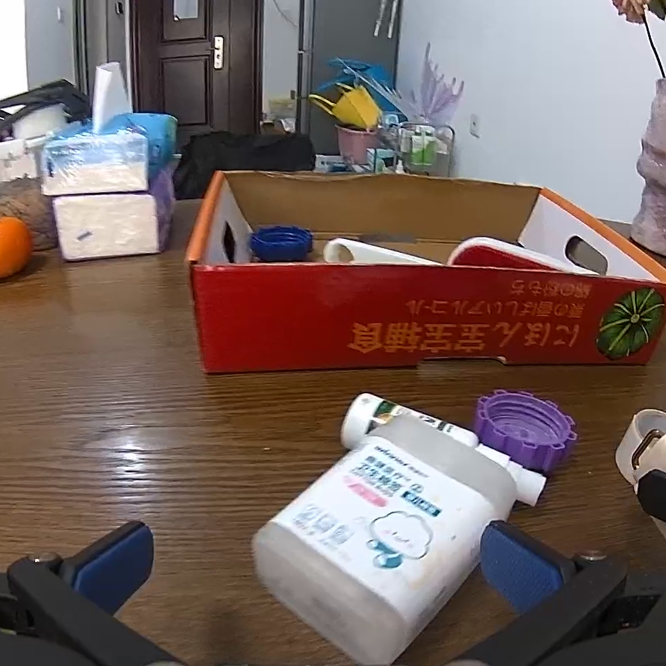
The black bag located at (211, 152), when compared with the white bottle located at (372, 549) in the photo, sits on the left.
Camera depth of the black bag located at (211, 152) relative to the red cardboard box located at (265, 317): farther.
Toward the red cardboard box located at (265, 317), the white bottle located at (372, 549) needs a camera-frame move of 47 millimetres to the left, 94 millimetres up and 120 millimetres forward.
